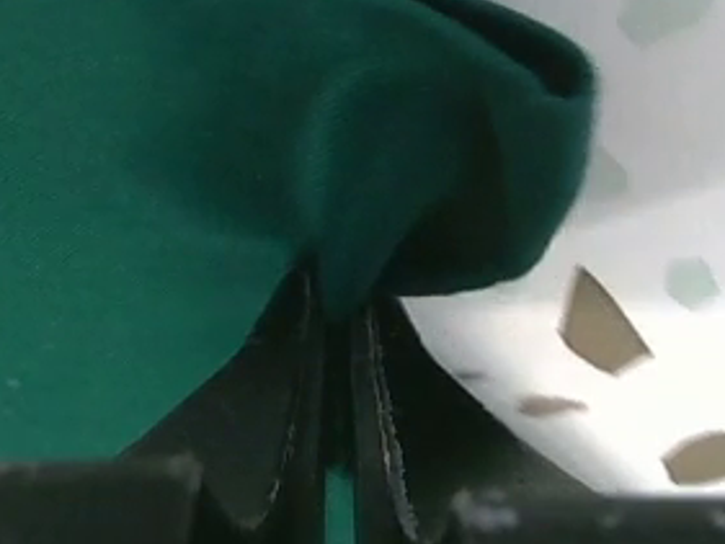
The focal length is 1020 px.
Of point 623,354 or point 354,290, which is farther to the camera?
point 623,354

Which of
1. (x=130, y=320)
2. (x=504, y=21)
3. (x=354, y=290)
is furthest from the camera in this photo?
(x=130, y=320)

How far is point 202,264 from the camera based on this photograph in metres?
0.142

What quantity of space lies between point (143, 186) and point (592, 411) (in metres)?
0.087

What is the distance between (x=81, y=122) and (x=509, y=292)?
2.62 inches

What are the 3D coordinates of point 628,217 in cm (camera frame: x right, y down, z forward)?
(3.6, -0.7, 13.8)

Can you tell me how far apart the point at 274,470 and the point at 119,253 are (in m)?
0.071

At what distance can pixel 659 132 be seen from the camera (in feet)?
0.412

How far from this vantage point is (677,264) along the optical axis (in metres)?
0.145

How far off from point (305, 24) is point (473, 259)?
4.2 centimetres

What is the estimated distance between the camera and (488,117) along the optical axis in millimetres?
119

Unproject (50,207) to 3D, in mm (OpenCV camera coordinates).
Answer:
(-42, -9, 135)

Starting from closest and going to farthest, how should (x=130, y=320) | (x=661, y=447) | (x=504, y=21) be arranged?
(x=504, y=21) < (x=130, y=320) < (x=661, y=447)

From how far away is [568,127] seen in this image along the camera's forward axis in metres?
0.118

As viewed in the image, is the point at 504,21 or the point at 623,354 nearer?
the point at 504,21

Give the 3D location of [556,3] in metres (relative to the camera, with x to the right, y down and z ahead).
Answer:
(0.022, -0.030, 0.111)

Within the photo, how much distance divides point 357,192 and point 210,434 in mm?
48

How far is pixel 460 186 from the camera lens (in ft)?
0.419

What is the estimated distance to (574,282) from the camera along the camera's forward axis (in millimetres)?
149

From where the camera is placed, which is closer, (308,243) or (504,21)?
(504,21)

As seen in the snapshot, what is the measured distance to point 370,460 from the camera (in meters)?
0.083

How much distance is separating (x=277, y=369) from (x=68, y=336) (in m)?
0.064

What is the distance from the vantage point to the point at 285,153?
0.125m
